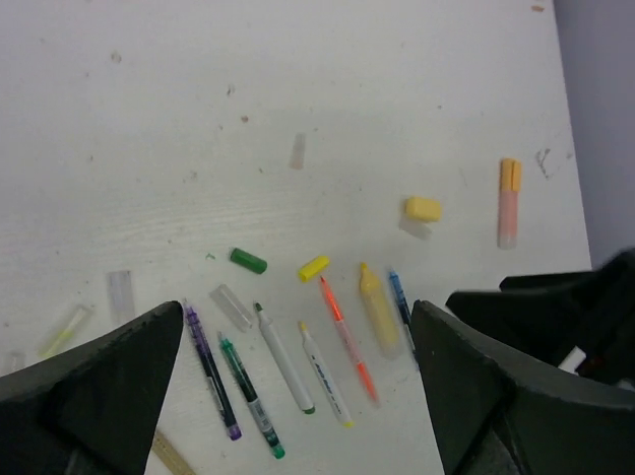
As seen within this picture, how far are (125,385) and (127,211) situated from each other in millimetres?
230

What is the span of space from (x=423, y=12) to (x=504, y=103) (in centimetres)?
16.6

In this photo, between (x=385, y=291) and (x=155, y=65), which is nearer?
(x=155, y=65)

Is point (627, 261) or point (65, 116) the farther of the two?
point (65, 116)

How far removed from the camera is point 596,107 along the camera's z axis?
62.4 centimetres

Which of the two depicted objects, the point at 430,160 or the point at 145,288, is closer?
the point at 145,288

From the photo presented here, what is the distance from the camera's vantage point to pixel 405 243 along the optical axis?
42.9 cm

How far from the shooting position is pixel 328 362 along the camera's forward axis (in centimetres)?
37.3

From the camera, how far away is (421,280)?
0.436 m

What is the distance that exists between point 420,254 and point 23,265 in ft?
1.168

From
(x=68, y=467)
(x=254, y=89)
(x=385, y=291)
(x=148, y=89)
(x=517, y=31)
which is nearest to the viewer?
(x=68, y=467)

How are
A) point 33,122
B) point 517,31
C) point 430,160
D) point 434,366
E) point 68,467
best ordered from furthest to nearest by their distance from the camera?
point 517,31 → point 430,160 → point 33,122 → point 434,366 → point 68,467

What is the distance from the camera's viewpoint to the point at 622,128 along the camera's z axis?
0.598 m

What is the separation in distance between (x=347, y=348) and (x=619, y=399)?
33.4cm

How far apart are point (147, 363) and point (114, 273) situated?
0.207 meters

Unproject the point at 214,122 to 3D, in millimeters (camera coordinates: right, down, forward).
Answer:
(-88, -99, 341)

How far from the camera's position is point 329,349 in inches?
14.75

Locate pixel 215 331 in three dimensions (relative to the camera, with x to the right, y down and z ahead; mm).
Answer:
(-84, 77, 326)

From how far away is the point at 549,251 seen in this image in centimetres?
55.6

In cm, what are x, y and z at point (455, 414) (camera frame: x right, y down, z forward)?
(3.7, 4.7, 10.4)

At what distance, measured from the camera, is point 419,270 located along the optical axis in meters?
0.436

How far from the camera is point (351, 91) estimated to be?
41.3 cm

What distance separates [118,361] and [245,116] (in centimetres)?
29.2
